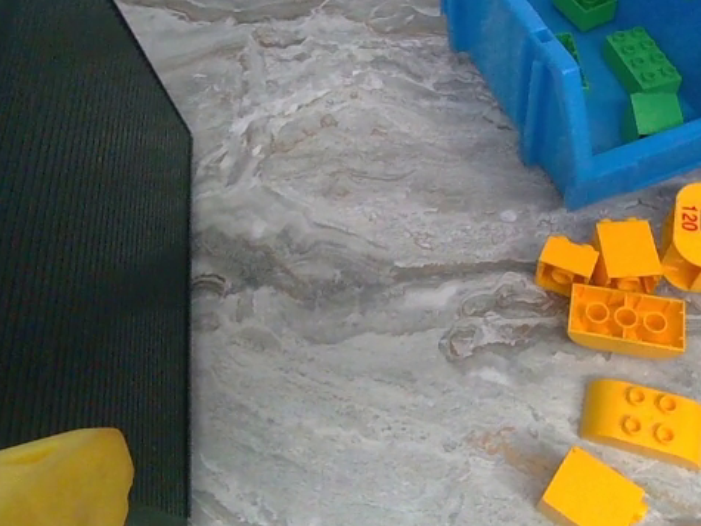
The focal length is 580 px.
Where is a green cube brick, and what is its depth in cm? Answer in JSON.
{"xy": [633, 55], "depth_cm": 44.3}
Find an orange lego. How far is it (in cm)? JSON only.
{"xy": [588, 498], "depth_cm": 27.5}
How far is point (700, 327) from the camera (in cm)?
34.7
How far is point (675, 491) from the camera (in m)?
0.300
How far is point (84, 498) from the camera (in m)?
0.082
